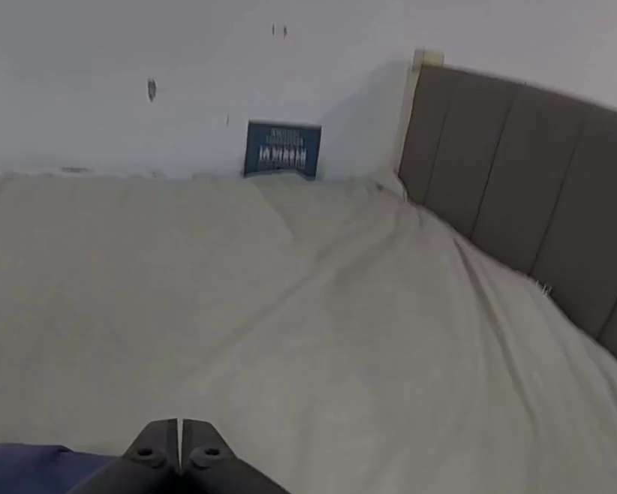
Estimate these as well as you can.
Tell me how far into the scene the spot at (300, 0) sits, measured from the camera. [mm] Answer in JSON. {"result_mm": 853}
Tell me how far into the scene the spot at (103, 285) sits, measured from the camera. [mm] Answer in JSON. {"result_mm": 448}
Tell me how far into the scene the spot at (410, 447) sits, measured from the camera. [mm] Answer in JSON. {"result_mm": 329}
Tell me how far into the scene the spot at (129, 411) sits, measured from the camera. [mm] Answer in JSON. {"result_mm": 303}
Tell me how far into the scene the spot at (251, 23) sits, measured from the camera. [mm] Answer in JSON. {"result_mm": 844}
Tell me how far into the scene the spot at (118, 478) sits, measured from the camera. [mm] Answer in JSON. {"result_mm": 73}
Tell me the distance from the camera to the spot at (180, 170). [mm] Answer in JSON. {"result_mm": 939}
